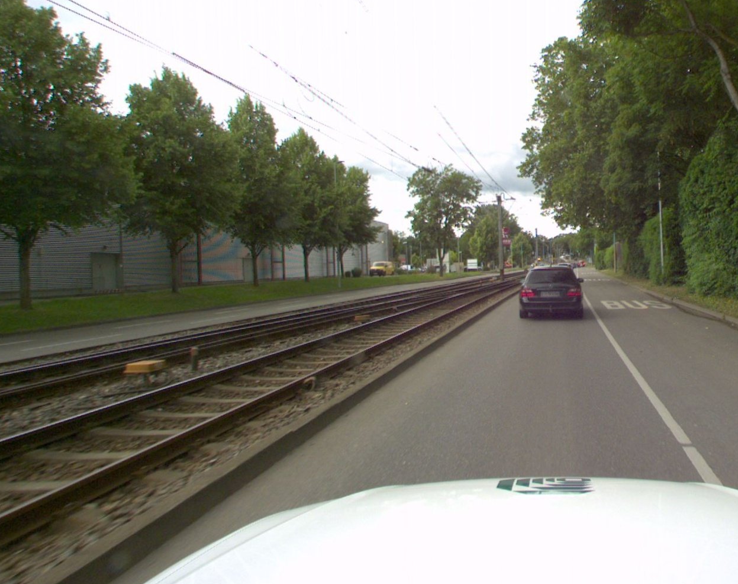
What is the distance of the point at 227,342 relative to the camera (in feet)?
40.6

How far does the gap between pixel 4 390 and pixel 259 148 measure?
1403 inches

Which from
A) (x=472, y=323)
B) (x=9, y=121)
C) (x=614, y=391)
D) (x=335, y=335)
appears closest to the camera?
(x=614, y=391)

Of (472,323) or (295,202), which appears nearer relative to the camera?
(472,323)

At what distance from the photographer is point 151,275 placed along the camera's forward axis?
46.7m

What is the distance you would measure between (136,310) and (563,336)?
2497 cm

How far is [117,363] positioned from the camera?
11.7 metres

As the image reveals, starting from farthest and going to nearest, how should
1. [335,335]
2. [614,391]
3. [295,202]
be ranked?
1. [295,202]
2. [335,335]
3. [614,391]

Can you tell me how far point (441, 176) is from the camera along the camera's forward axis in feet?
248

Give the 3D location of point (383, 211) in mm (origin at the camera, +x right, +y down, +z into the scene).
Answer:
(2017, -8385, 62321)

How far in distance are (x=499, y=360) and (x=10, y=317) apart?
2348cm

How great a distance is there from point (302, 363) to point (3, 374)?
13.4 feet

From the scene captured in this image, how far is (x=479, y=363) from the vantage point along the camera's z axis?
8580 mm

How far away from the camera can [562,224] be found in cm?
4234

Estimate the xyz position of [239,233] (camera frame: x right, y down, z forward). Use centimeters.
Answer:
(-880, -435, 4682)

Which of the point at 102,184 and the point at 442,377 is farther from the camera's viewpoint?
the point at 102,184

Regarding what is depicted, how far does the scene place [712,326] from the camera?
38.4 feet

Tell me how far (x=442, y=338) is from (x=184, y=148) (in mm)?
28038

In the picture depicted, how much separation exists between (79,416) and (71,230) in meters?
25.8

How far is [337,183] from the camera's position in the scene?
51.8 meters

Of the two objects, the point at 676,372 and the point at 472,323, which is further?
the point at 472,323

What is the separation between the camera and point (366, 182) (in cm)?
6290

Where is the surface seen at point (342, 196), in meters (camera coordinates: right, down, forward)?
(-1.72, -8.08, 51.62)
